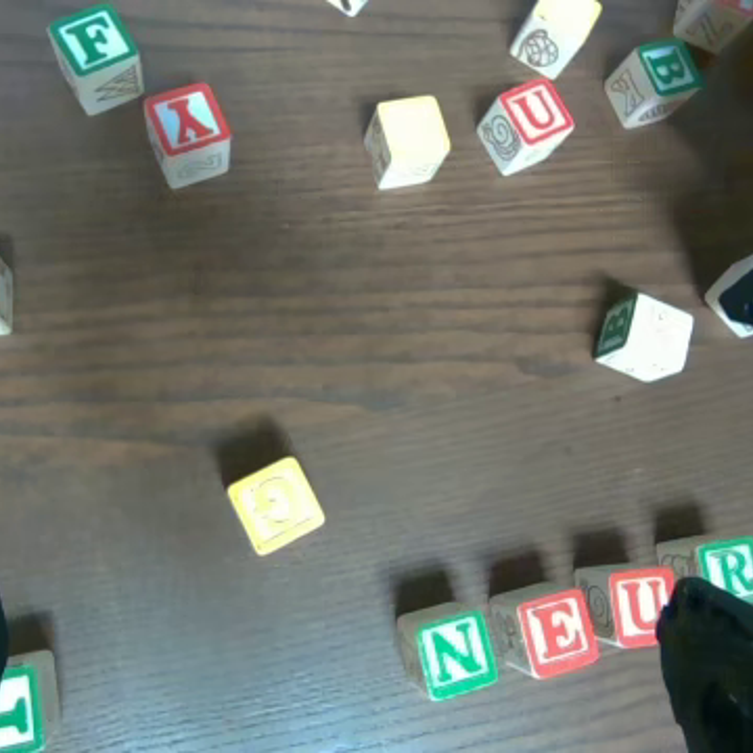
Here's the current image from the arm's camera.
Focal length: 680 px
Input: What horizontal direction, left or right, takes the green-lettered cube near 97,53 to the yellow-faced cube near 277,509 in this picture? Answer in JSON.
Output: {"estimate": "right"}
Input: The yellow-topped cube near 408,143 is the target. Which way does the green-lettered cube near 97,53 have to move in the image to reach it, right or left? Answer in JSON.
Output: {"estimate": "right"}
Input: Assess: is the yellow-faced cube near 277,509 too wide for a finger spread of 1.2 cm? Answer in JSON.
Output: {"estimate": true}
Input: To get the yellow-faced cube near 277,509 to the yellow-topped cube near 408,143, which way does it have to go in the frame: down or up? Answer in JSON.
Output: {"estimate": "up"}
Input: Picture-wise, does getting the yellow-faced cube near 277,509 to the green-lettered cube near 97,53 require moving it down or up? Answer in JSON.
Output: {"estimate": "up"}
